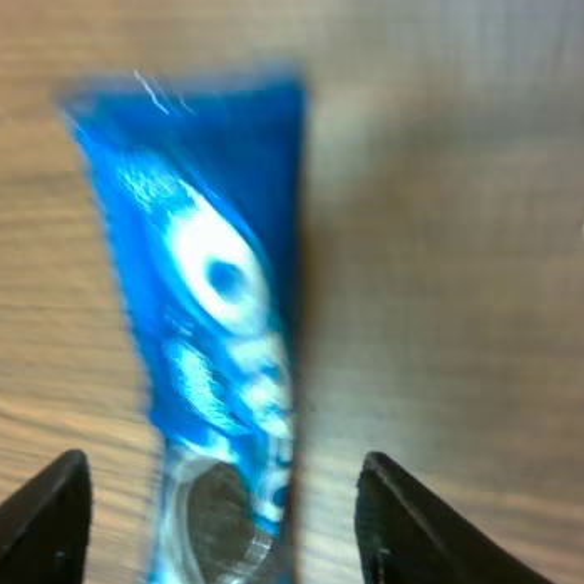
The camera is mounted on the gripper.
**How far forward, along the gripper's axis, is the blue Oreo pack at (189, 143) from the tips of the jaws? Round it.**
Estimated 7 cm.

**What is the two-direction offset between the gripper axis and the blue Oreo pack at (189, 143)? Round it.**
You'd move 1 cm left and 5 cm up.

